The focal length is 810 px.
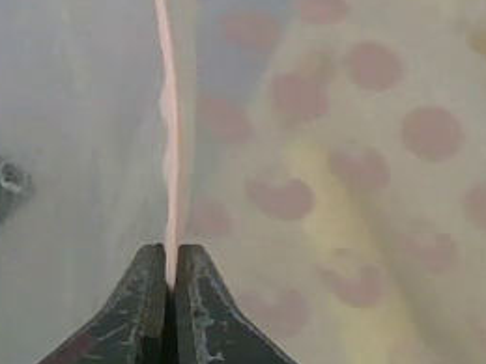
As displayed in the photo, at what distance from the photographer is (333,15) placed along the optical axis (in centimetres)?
54.7

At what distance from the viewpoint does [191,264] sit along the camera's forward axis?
12.8cm

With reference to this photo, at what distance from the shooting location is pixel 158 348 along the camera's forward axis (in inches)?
3.87

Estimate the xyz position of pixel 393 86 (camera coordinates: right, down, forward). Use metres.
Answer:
(0.086, -0.055, 0.470)

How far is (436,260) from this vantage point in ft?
1.311

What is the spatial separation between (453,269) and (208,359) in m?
0.315

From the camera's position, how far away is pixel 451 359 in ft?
1.219

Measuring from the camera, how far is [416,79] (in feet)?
1.497

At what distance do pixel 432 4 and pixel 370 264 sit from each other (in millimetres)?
162

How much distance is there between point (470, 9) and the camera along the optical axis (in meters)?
0.439

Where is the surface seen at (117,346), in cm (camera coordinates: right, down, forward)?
(-1.5, 1.9, 9.5)

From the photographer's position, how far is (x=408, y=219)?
0.425m

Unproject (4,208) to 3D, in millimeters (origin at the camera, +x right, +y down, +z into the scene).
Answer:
(-45, 5, 151)

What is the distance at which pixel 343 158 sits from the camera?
0.486 meters
